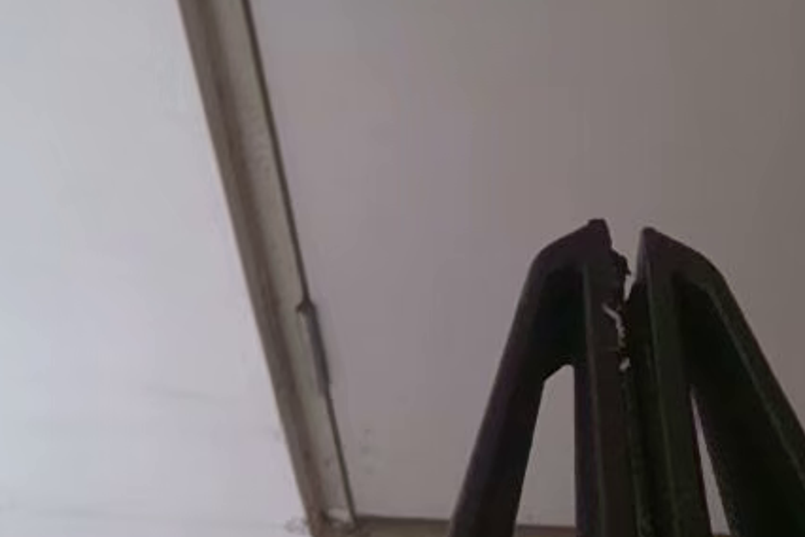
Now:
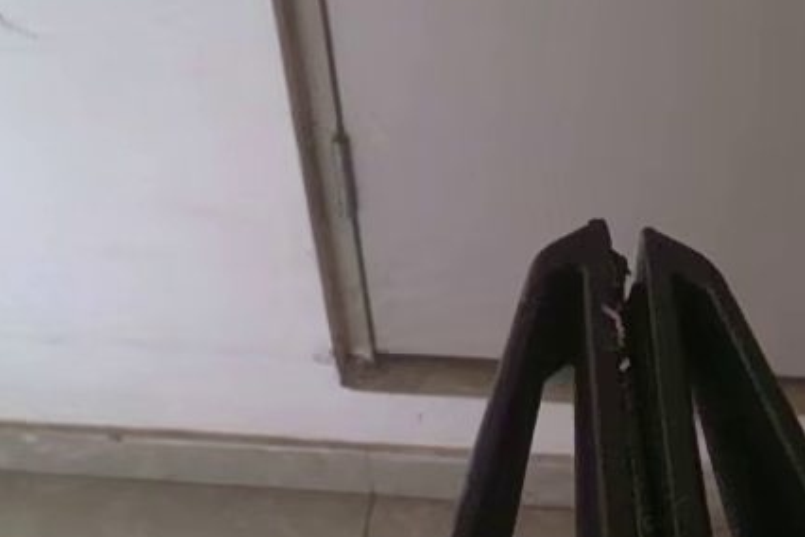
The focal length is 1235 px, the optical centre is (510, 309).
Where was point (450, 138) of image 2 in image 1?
[431, 306]
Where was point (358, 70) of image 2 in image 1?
[323, 237]
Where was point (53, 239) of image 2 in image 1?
out of view
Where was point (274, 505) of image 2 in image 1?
out of view
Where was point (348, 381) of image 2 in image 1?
out of view
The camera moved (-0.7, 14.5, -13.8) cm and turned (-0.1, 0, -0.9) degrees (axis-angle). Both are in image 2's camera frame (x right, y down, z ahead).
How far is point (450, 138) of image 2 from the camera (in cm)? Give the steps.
Match in image 1: (431, 306)
Lens distortion: small
Without the rotation = (431, 306) rotated by (0.1, 0, 0.9) degrees = (431, 303)
Disparity in y = 303 - 138 = 165 px
Pixels from centre = 303 - 309 = -6 px
Depth = (focal length × move down - pixels from centre × move ahead) / disparity = (1235 × 14.5 - (-6) × (-13.8)) / 165 = (17907.5 - 82.8) / 165 = 17824.7 / 165 = 108.0 cm
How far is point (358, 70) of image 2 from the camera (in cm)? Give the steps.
Match in image 1: (323, 237)
Lens distortion: small
Without the rotation = (323, 237) rotated by (0.1, 0, 0.9) degrees = (324, 232)
Disparity in y = 232 - 70 = 162 px
Pixels from centre = 232 - 309 = -77 px
Depth = (focal length × move down - pixels from centre × move ahead) / disparity = (1235 × 14.5 - (-77) × (-13.8)) / 162 = (17907.5 - 1062.6) / 162 = 16844.9 / 162 = 104.0 cm
